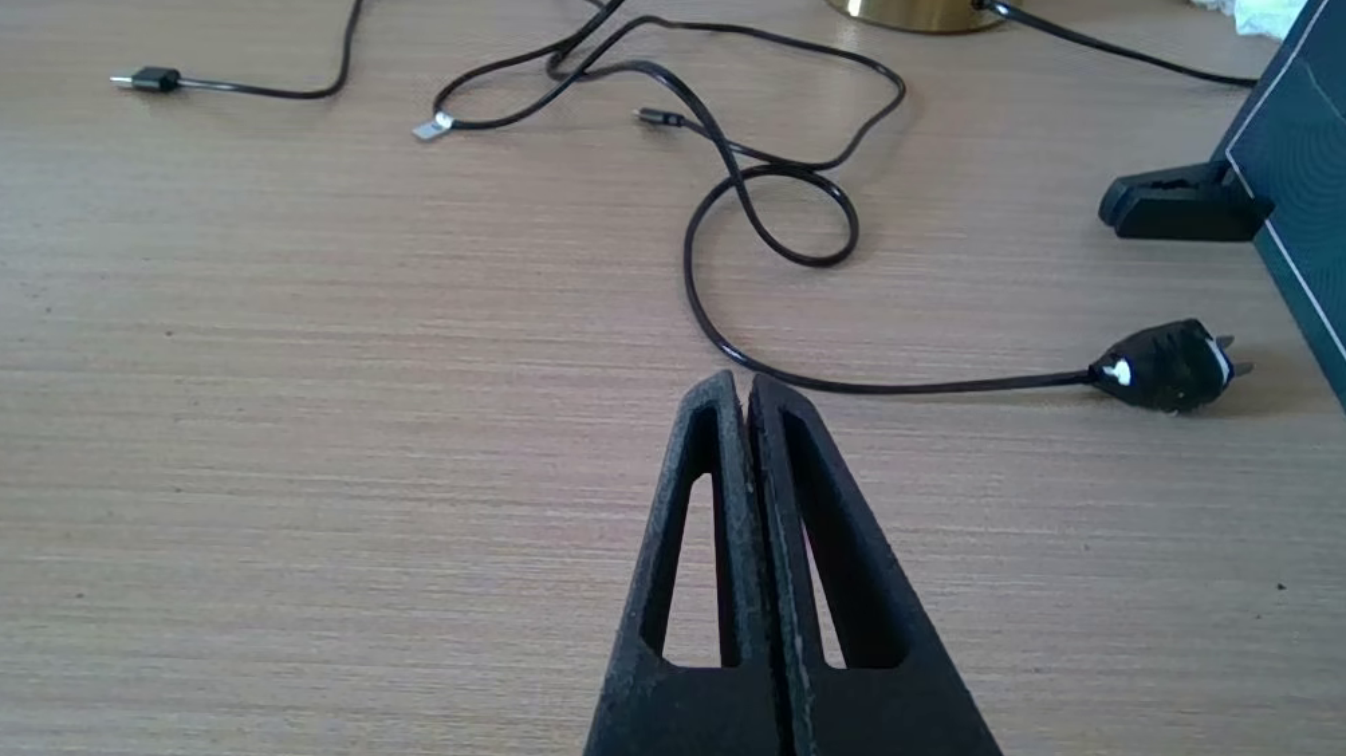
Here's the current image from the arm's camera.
Q1. Camera distance of the plug at (1165, 370)?
A1. 30.0 cm

Q2. Quick one: is the plug at (1165, 370) under 2 cm wide? Reply YES or NO.
A2. NO

Q3. What is the true length of the plug at (1165, 370), not its size in pixels?
A3. 4.5 cm

